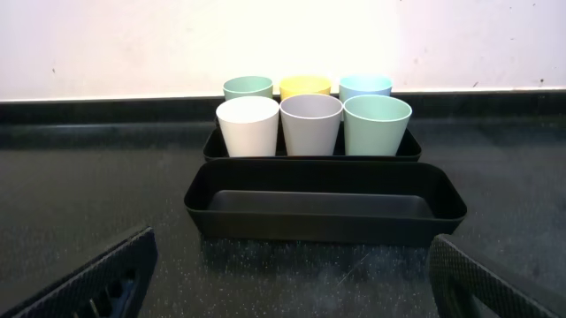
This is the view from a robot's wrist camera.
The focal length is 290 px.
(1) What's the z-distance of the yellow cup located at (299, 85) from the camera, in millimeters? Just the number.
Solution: 420
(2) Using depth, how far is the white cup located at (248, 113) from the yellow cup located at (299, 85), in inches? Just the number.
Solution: 4.0
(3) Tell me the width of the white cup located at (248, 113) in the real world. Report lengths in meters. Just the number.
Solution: 0.066
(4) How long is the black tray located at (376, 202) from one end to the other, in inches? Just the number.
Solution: 10.3
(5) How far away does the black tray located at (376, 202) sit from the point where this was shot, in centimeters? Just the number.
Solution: 32.0
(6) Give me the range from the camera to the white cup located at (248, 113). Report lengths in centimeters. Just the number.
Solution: 36.3
